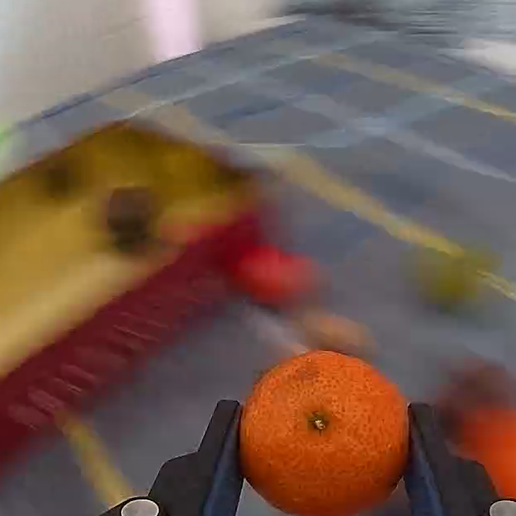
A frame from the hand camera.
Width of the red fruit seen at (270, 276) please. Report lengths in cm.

I'd estimate 3.1 centimeters.

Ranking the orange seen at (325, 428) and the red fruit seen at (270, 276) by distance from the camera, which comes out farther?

The red fruit is the farther one.

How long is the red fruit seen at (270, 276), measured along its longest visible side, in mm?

Looks like 43 millimeters.

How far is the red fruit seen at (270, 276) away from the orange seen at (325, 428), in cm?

The distance is about 16.9 centimeters.

